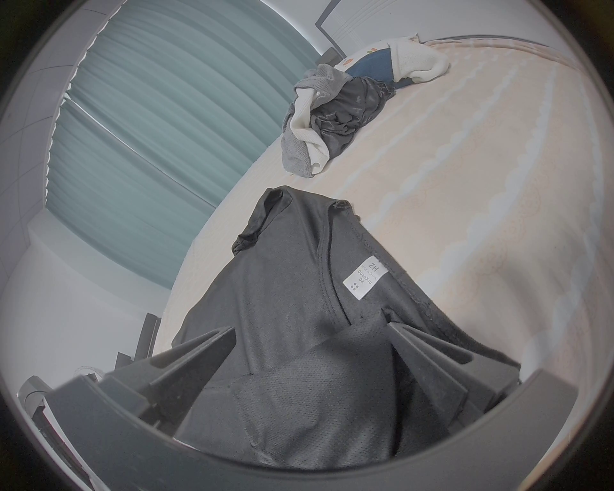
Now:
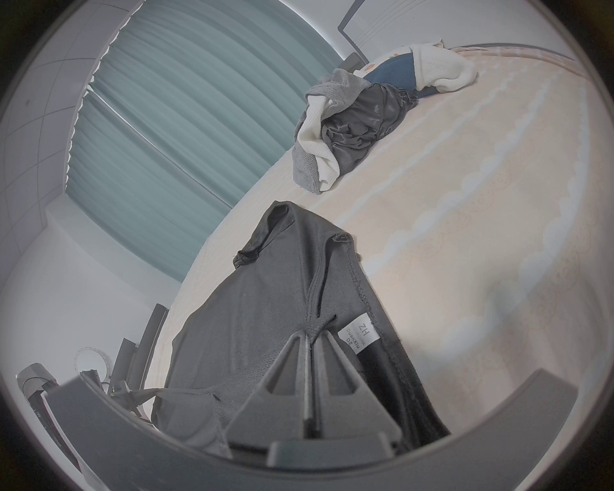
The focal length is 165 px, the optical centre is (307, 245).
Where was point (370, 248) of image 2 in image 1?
[366, 209]
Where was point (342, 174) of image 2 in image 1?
[331, 157]
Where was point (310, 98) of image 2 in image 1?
[299, 90]
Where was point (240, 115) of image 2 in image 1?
[219, 113]
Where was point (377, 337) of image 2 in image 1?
[386, 270]
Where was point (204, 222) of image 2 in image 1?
[189, 225]
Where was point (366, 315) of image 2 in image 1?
[372, 256]
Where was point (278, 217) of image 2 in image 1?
[273, 202]
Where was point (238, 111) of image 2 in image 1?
[218, 110]
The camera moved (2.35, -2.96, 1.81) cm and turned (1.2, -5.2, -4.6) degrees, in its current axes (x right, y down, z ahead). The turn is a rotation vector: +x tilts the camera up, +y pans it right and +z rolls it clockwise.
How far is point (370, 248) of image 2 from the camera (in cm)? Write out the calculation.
Match in image 1: (366, 209)
Lens distortion: small
With the camera's turn undone = (366, 209) rotated by (-1.2, 5.2, 4.6) degrees = (386, 217)
Disparity in y = 217 - 248 = -31 px
Pixels from centre = 217 - 245 = -28 px
Depth = (focal length * move down - pixels from centre * move ahead) / disparity = (165 * (-2.96) - (-28) * 1.81) / (-31) = (-488.4 - (-50.68)) / (-31) = -437.72 / (-31) = 14.1 cm
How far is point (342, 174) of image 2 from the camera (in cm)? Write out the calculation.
Match in image 1: (331, 157)
Lens distortion: too large to triangulate
Depth by eye ≈ 24.6 cm
